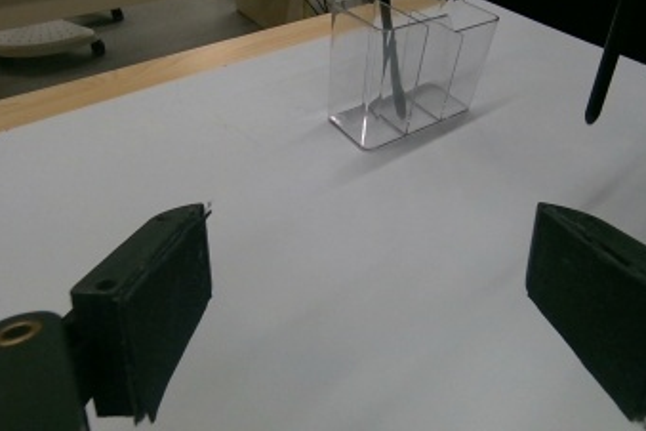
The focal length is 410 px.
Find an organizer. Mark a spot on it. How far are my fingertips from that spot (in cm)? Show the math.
Where the fingertips would meet: at (364, 225), depth ≈ 11.2 cm
Organizer: at (410, 42), depth ≈ 28.2 cm
Ahead = object depth - fingertip depth = 28.2 - 11.2 = 17.0 cm
Right of the fingertips ≈ 4.8 cm
Down from the fingertips ≈ -11.5 cm
Distance = √(ahead² + right² + down²) = √(17.0² + 4.8² + (-11.5)²) = 21.1 cm
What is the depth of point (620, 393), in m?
0.07
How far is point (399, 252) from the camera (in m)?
0.26
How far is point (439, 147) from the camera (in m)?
0.34
